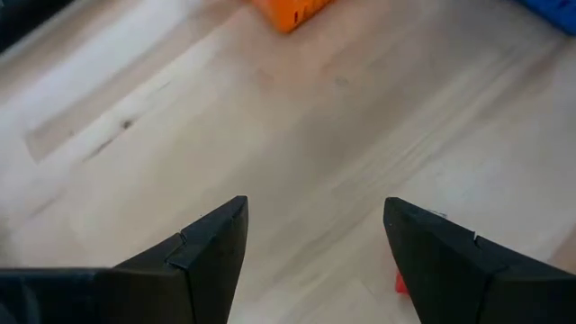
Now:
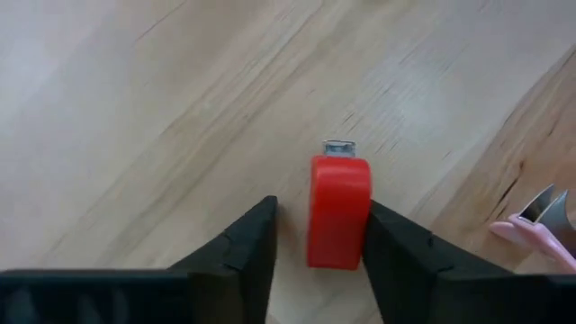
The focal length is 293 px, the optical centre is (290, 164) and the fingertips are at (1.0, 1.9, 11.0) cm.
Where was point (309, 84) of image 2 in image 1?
[436, 168]
